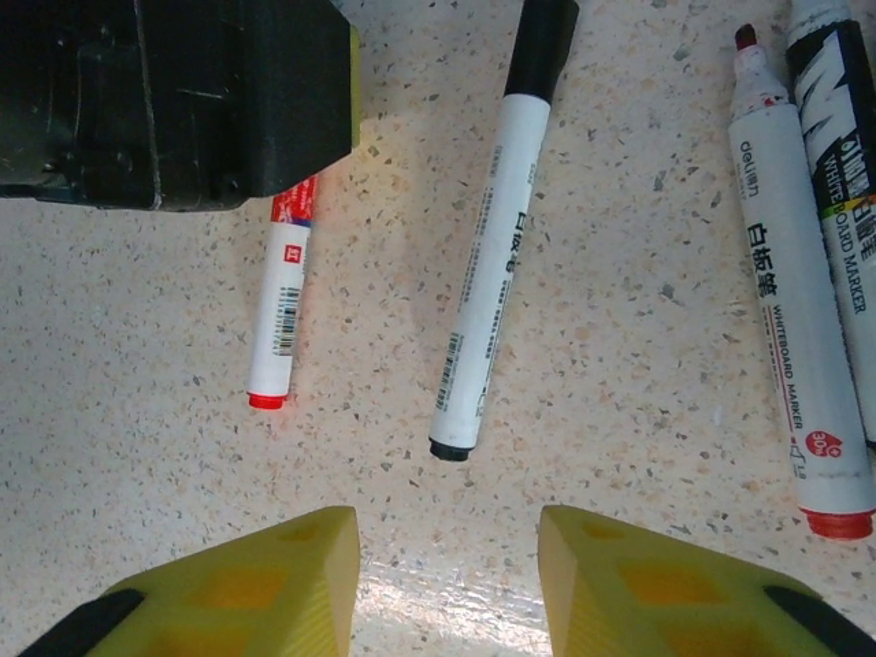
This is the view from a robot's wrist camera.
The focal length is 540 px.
To line up with the uncapped red-tipped marker at (787, 315), the gripper must shift right.
The black-labelled marker at (842, 205) lies ahead of the gripper tips, along the gripper axis, by 2.3in.
For the tool tip to get to the capped black pen at (493, 262), move it 0.6in to the right, 0.8in up and 3.4in forward.
Distance from the fingertips to the red pen at (284, 308): 5.2in.
